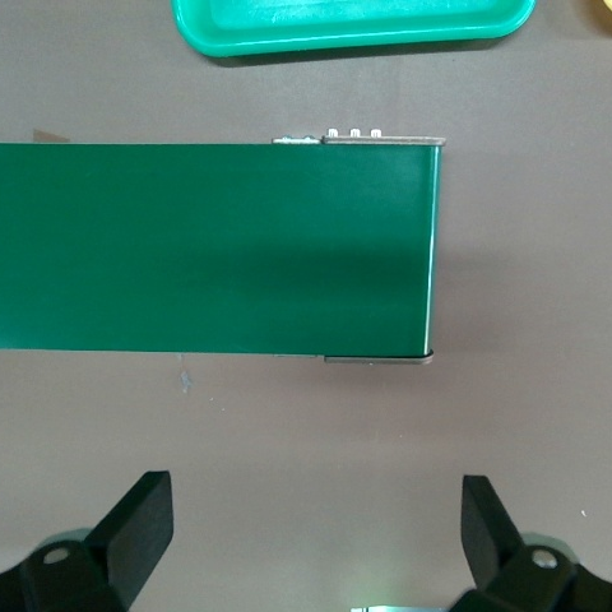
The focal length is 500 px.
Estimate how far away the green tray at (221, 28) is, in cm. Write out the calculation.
Physical size ≈ 23.6 cm
Edge pixels: (179, 28), (517, 28)
Size in pixels = 517 − 179 = 338 px
Depth = focal length × physical size ÷ size in pixels = 500 × 23.6 ÷ 338 = 34.9 cm
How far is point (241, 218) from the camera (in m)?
0.34
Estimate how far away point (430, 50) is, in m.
0.37
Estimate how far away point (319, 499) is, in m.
0.49
